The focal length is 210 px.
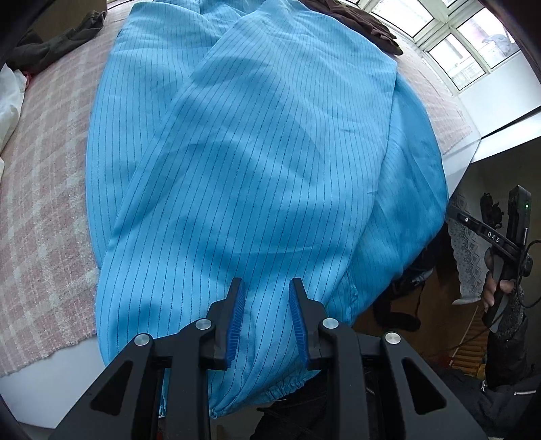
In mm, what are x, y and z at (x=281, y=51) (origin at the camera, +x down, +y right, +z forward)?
(-179, 13, 156)

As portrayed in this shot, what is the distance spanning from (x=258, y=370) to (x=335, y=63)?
1.039 ft

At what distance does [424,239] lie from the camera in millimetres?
169

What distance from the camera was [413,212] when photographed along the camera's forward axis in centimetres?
16.8

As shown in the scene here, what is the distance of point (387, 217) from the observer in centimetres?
15.4

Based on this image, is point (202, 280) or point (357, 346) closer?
point (357, 346)

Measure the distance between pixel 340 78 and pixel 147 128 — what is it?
0.21 metres

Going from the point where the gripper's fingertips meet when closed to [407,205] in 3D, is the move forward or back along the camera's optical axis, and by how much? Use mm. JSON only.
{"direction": "forward", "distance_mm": 35}

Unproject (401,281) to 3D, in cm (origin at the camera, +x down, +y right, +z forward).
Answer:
(19.3, 47.0, 61.3)

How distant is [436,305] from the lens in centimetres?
74.0

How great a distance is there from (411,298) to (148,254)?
0.93 metres

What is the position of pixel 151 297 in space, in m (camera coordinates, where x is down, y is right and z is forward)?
(0.036, -0.061, 0.093)

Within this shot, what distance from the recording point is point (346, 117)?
0.550 feet

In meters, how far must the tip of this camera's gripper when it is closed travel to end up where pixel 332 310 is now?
0.05

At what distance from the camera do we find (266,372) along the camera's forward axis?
9.9 centimetres

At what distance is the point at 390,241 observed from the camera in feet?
0.50

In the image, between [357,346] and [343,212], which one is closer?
[357,346]

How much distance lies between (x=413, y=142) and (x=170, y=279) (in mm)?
275

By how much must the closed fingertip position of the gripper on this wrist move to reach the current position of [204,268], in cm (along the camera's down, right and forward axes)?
(-1.2, -3.6, -1.9)

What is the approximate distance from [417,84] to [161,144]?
54.6 cm

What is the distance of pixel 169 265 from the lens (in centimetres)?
10.3

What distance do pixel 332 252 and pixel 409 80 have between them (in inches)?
18.52

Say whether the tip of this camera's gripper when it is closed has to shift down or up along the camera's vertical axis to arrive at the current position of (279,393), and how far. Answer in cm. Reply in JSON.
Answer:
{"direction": "down", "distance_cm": 8.7}

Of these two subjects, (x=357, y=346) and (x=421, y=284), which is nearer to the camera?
(x=357, y=346)

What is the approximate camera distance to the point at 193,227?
0.11 metres

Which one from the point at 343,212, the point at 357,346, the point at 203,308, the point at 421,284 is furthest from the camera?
the point at 421,284

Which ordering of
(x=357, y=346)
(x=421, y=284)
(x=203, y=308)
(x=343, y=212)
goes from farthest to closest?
(x=421, y=284) → (x=343, y=212) → (x=203, y=308) → (x=357, y=346)
